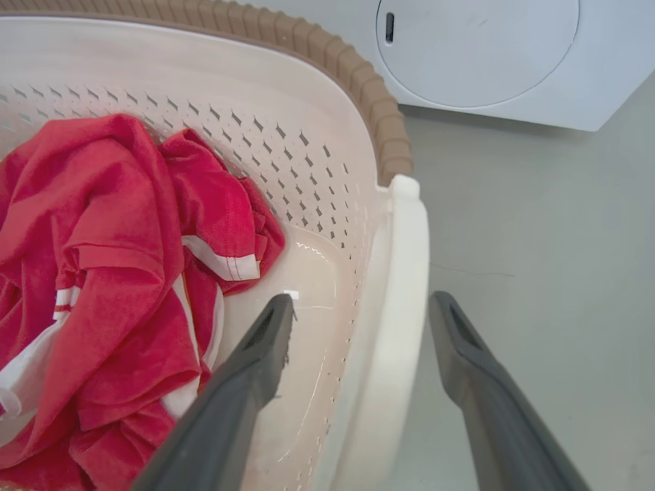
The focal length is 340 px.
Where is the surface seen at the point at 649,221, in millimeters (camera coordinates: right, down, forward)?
(212, -15, 198)

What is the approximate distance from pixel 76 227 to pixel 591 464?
286mm

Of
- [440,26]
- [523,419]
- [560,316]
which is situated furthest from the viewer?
[560,316]

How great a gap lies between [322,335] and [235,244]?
7.1 cm

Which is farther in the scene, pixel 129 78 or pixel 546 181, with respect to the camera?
pixel 546 181

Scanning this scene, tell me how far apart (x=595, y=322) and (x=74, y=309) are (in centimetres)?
27.5

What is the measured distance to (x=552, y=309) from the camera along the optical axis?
0.194 meters

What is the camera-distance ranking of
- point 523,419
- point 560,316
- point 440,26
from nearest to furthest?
point 523,419 < point 440,26 < point 560,316

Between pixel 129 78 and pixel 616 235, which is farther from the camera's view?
pixel 616 235

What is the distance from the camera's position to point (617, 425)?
17.0 cm

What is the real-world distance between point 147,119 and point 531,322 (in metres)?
0.238

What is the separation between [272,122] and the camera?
146 mm

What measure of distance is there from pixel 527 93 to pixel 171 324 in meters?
0.211

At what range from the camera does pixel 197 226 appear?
0.177 meters

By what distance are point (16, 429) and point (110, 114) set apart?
0.158m

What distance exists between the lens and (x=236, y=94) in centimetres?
13.9

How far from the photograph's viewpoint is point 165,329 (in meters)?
0.161

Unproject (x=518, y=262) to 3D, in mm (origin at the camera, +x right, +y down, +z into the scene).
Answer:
(122, 11, 204)

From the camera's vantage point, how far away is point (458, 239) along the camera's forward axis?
0.696 feet

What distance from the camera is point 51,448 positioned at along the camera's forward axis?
0.514 feet

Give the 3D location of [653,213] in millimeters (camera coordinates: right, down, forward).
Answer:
(215, -21, 199)

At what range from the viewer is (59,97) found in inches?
6.50
